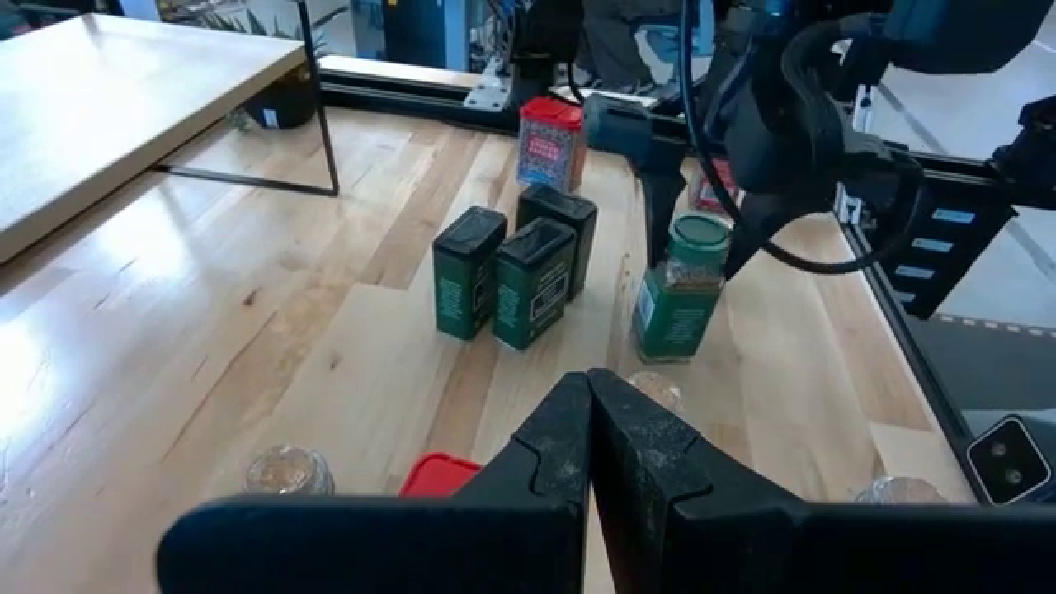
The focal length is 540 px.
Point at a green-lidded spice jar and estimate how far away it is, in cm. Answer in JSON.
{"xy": [467, 241], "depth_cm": 36.0}
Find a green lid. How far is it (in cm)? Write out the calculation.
Position in the image: (698, 246)
Endpoints: (671, 237), (729, 242)
Apparent size = sqrt((729 - 671)**2 + (242 - 237)**2) = 58 px
Physical size ~ 3.8 cm
Distance from the camera = focal length * physical size / apparent size = 540 * 3.8 / 58 = 35.4 cm
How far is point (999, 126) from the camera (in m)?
2.937
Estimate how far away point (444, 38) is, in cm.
226.2
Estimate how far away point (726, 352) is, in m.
0.418
